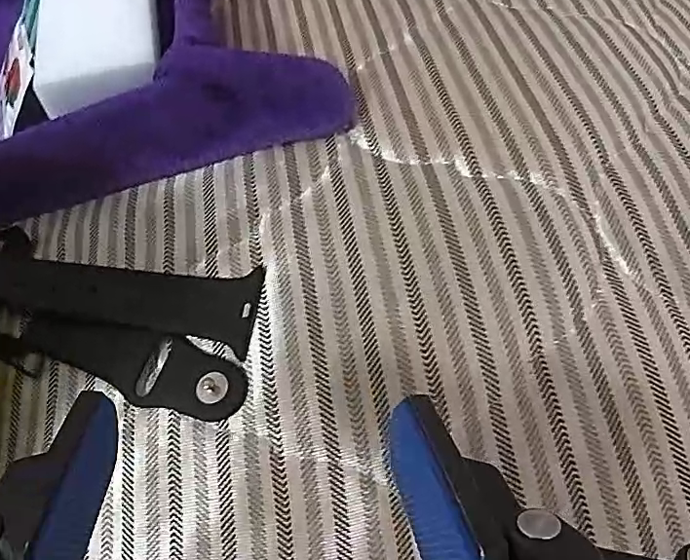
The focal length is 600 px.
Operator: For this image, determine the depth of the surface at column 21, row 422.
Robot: Around 0.18 meters
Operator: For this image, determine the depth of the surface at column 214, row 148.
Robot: Around 0.22 meters
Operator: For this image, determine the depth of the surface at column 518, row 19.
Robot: Around 0.24 meters
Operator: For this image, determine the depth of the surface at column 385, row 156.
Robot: Around 0.21 meters
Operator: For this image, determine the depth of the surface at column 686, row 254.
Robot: Around 0.17 meters
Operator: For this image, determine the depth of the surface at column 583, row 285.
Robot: Around 0.18 meters
